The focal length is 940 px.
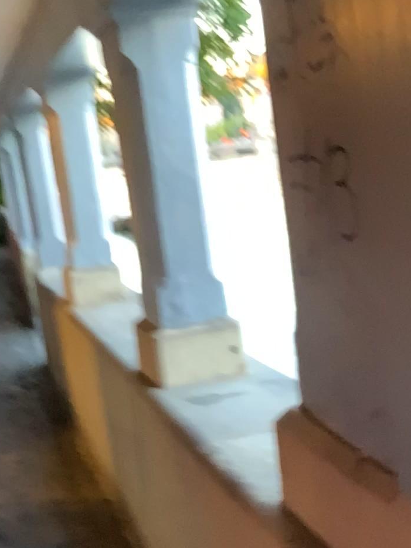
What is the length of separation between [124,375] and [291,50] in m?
1.92

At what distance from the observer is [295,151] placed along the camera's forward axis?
1.56m

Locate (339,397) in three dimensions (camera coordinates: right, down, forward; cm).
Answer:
(22, 20, 153)

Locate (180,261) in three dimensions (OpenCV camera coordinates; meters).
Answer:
(-0.07, -0.04, 2.87)

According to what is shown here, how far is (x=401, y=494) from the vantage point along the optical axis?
52.5 inches

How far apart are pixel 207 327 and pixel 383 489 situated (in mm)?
1546

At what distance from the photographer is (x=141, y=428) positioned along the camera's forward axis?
2969 millimetres

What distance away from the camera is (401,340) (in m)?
1.25

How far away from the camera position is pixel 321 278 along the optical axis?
1534mm

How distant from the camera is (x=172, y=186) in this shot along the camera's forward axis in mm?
2837

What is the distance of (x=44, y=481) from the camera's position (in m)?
4.22

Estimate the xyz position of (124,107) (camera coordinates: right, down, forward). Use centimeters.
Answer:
(-24, -48, 277)

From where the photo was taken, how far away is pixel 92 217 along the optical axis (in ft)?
15.1

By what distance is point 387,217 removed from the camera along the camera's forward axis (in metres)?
1.23
